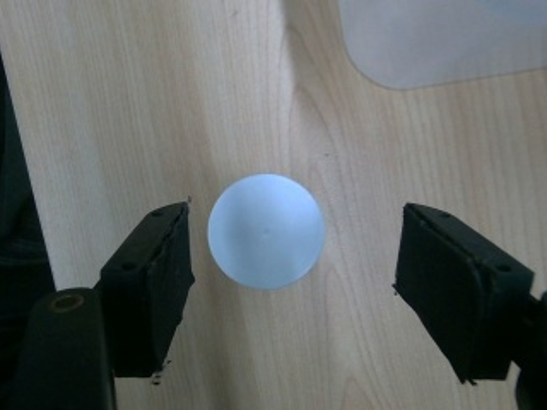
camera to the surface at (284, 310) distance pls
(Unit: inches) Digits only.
7.2

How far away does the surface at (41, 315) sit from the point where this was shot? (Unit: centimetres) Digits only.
6.2

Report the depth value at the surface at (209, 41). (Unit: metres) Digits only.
0.171

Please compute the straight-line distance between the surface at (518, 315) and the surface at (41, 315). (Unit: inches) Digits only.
3.3

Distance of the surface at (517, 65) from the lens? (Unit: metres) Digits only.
0.182

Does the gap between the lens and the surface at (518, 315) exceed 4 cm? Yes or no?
yes

